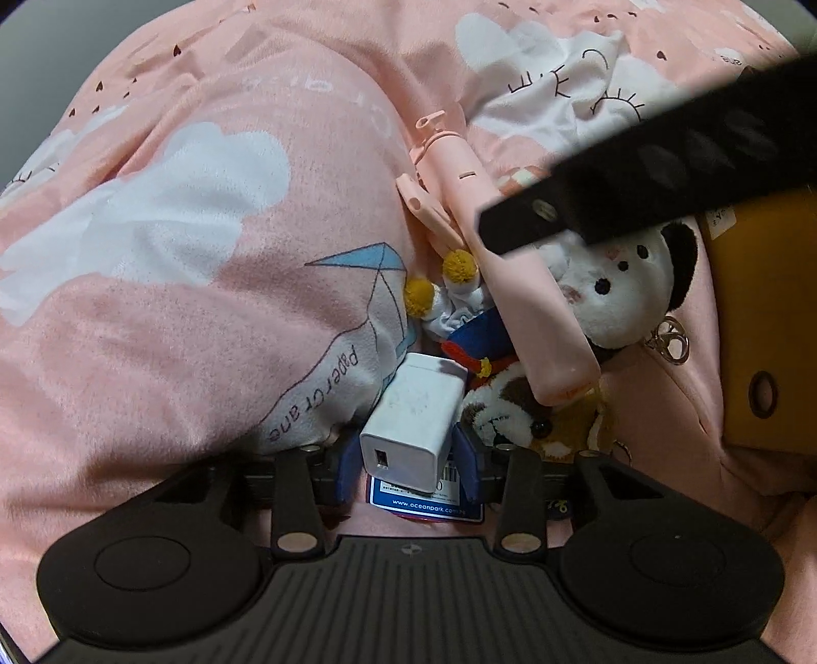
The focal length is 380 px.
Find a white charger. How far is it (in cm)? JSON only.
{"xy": [407, 434], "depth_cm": 13.5}
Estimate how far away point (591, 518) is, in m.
0.07
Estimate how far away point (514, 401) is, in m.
0.15
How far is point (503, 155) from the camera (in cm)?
22.3
